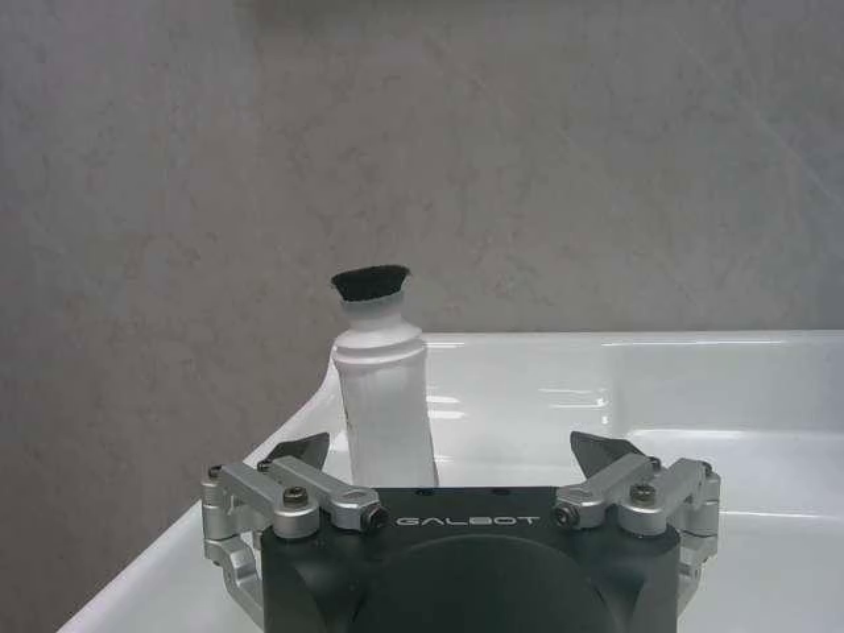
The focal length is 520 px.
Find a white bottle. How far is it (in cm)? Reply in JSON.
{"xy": [379, 355], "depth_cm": 21.6}
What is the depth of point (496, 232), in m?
0.406
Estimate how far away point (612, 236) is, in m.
0.388
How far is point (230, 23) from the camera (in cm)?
40.9
